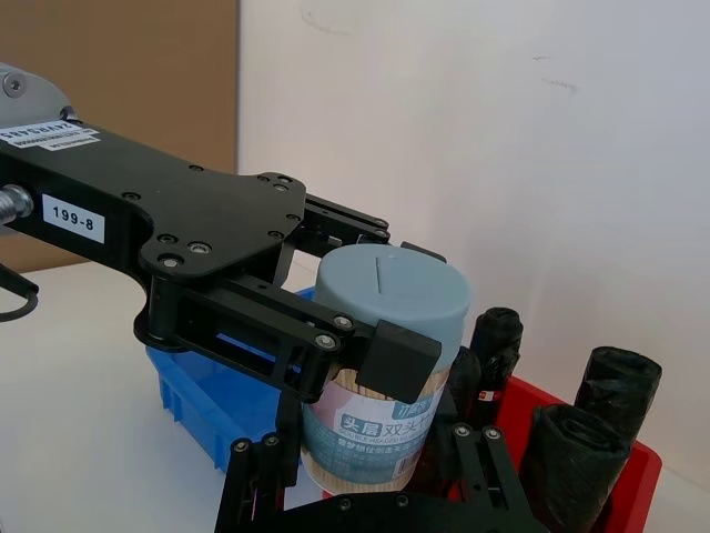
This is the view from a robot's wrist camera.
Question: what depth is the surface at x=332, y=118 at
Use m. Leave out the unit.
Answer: 0.68

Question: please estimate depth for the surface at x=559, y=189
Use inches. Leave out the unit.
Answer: 18

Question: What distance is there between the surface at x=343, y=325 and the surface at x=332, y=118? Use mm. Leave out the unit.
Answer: 607

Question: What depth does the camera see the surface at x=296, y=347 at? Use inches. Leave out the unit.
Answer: 4

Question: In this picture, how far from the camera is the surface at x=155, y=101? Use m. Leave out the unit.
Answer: 0.72

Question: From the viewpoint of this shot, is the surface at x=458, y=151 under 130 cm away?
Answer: Yes.

